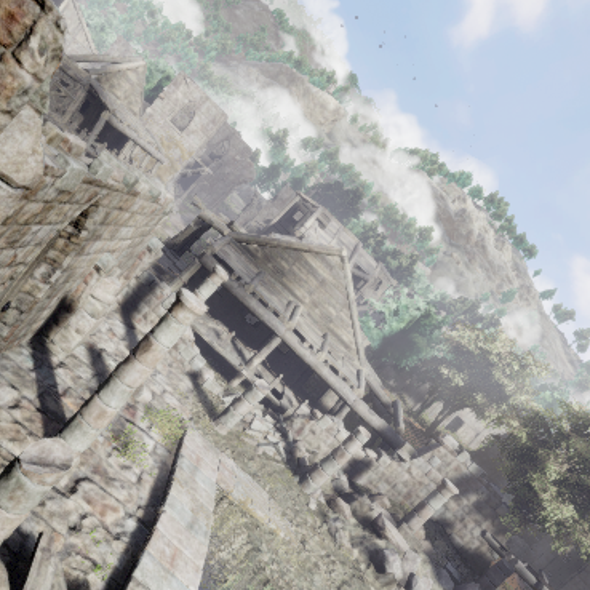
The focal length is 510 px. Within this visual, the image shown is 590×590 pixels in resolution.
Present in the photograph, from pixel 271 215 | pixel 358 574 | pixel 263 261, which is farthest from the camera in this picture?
pixel 271 215

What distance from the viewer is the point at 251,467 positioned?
51.5ft

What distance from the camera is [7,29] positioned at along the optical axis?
350cm

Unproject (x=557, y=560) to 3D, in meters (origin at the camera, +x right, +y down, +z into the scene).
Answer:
(13.25, 13.59, 27.07)

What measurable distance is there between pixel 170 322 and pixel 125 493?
3.81 m

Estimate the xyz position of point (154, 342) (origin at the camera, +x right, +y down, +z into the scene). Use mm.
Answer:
(-2503, 851, 8801)

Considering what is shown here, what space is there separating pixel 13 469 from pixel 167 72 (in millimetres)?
58461

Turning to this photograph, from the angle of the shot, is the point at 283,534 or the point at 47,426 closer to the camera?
the point at 47,426

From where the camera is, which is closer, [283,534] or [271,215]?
[283,534]

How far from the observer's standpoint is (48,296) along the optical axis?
34.4ft

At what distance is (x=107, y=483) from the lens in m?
9.61

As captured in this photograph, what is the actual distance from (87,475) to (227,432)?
25.0ft

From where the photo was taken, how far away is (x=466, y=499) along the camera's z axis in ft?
66.0

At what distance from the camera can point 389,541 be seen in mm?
16177

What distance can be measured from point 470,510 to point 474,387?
514 inches

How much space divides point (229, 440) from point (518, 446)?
39.8ft

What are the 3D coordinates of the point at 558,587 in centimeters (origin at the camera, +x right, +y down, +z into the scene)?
(1255, 1409, 2543)

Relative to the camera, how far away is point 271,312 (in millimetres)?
21091

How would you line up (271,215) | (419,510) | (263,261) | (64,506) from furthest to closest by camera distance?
(271,215)
(263,261)
(419,510)
(64,506)

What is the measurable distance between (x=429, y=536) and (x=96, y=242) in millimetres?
15454

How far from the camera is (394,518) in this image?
711 inches

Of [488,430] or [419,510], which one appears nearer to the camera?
[419,510]

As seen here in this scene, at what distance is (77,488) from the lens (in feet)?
29.0
